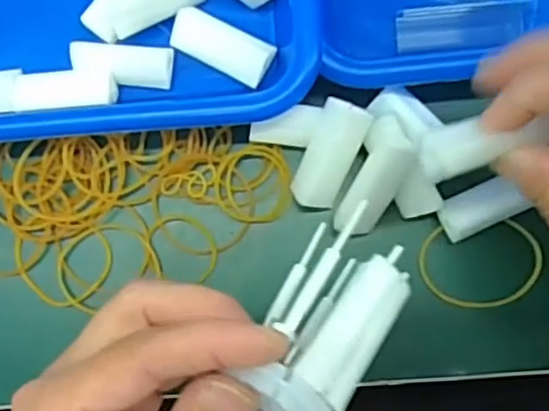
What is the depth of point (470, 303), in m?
0.285
